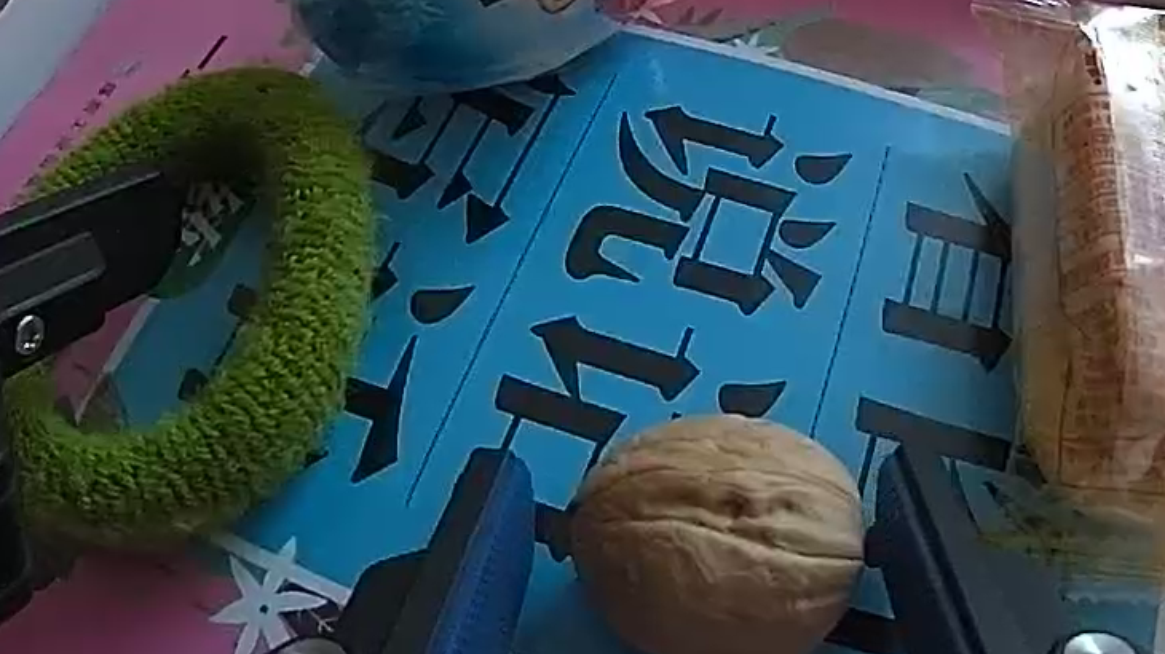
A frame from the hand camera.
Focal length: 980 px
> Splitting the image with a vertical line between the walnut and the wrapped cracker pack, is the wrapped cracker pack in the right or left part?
Right
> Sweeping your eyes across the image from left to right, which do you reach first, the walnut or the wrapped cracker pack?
The walnut
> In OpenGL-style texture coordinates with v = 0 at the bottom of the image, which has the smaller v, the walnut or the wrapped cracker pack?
The walnut
